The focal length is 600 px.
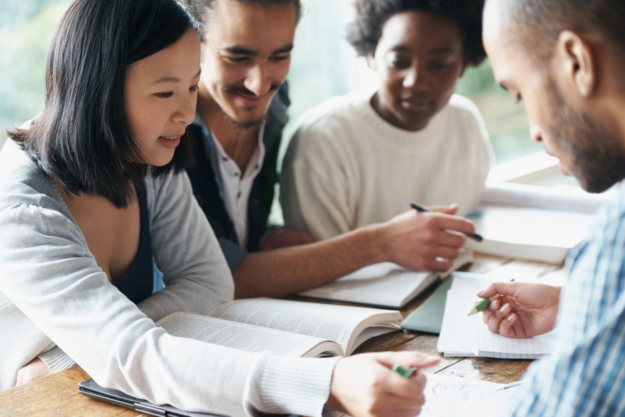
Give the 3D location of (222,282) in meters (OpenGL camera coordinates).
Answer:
(-0.19, -0.16, -1.29)

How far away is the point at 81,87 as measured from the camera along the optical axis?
3.20ft

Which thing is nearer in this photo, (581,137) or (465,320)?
(581,137)

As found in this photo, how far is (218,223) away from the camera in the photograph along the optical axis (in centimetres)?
157

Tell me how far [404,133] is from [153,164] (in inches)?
39.9

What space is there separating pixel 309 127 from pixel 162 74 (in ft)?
2.85

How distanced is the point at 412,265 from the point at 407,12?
758 mm

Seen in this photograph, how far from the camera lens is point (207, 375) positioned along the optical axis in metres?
0.85

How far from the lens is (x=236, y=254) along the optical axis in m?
1.48

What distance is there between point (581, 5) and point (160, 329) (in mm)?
731

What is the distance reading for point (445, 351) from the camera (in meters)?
1.10

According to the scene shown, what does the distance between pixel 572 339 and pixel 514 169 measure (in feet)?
8.63

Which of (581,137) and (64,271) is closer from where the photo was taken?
(581,137)

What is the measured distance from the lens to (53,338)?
93 cm

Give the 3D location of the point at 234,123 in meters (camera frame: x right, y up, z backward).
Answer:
(-0.21, 0.23, -1.63)

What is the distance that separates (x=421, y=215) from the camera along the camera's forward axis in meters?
1.55

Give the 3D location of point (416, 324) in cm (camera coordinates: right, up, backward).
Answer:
(21, -24, -123)

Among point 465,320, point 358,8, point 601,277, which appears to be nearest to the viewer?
point 601,277

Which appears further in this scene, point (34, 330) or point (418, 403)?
point (34, 330)

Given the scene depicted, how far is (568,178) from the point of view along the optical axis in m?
3.52

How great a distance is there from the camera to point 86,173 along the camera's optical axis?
3.29ft

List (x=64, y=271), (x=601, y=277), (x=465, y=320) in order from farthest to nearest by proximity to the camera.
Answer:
(x=465, y=320) → (x=64, y=271) → (x=601, y=277)

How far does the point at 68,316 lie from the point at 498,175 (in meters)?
2.52
